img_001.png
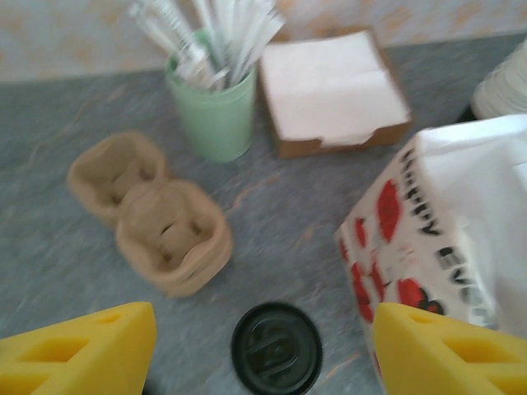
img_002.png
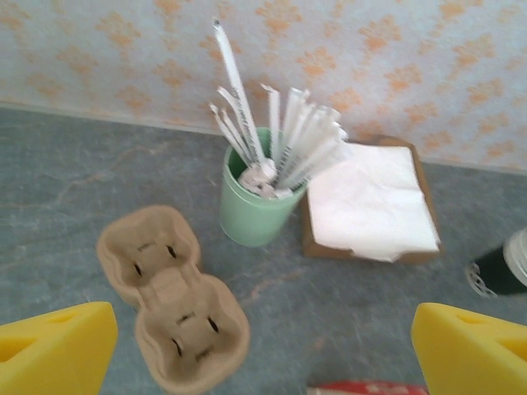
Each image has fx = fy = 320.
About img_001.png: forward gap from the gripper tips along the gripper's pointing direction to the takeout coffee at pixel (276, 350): 138 millimeters
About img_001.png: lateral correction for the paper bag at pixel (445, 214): right
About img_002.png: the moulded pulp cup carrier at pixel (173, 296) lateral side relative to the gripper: left
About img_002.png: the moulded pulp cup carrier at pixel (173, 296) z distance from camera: 349 millimeters
